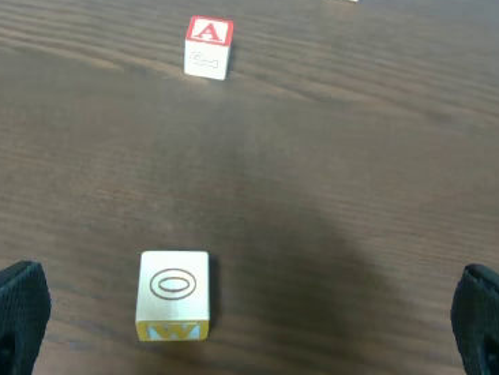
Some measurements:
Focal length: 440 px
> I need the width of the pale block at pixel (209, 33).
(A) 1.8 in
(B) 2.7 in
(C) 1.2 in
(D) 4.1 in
(C) 1.2 in
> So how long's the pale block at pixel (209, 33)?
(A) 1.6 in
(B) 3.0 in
(A) 1.6 in
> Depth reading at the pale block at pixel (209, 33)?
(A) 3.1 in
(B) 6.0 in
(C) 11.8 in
(C) 11.8 in
